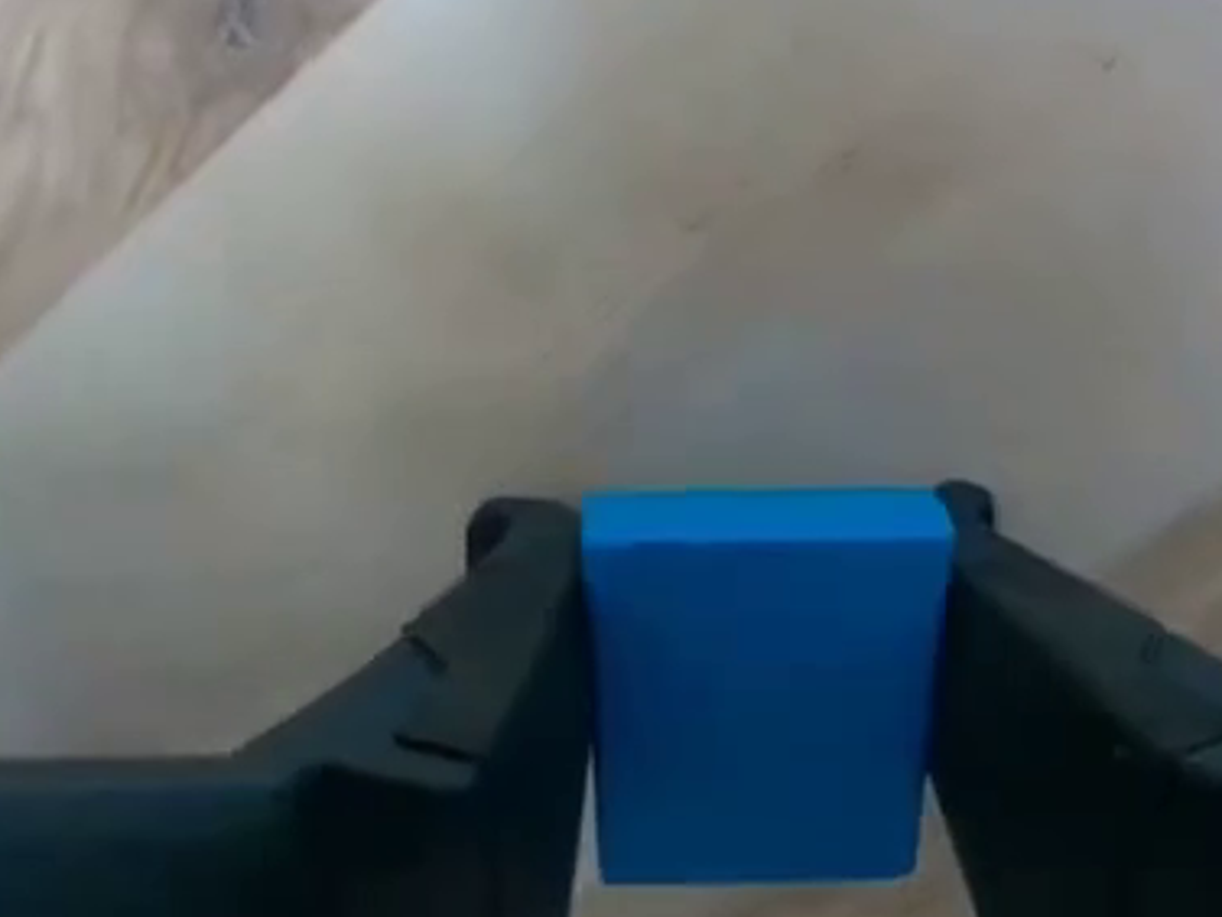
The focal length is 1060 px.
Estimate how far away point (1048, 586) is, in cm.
8.2
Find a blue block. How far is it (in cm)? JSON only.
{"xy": [768, 590], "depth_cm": 8.6}
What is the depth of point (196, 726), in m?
0.11
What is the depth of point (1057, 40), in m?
0.08
